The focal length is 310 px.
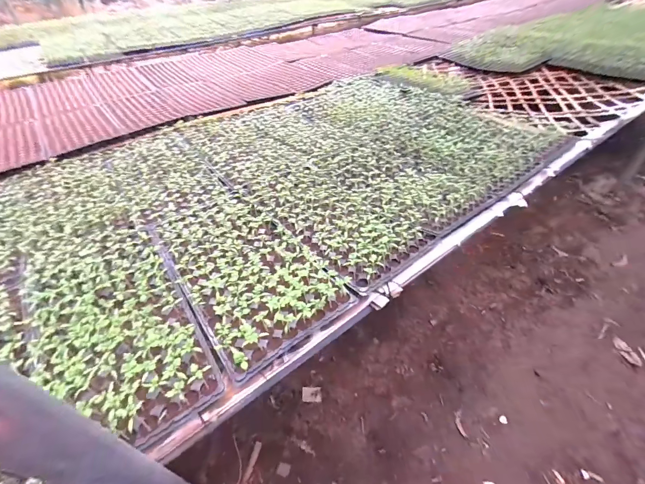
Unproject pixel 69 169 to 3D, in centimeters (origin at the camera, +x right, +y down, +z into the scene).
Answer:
(-91.6, -26.1, 112.8)

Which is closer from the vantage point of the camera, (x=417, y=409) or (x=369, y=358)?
(x=417, y=409)

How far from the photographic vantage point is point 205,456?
1144 mm

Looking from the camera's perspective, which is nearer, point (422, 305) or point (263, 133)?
point (263, 133)

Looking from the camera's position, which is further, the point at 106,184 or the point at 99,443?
the point at 106,184

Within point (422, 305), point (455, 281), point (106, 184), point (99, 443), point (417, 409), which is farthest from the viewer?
point (455, 281)

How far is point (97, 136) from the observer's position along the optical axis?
138.2cm

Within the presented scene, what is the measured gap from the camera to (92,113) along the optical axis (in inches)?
62.77

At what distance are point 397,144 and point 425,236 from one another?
550 millimetres

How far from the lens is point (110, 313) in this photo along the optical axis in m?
0.681

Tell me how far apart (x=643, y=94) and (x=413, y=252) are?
156.4 centimetres

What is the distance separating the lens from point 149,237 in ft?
2.775

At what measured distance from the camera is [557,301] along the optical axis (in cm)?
162.8

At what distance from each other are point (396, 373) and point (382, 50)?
2231 mm

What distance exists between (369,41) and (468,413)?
2595mm

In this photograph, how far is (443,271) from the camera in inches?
71.27

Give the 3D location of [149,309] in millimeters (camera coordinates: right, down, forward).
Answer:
(-361, 141, 653)

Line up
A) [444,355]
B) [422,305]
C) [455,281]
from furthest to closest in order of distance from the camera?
[455,281], [422,305], [444,355]

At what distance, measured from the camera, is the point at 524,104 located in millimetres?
1559

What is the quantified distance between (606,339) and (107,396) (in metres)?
1.935

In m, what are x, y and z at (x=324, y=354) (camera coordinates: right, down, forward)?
(0.010, 0.526, 1.469)

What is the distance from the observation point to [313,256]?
0.727 metres

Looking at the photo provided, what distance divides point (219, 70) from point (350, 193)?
5.642 feet
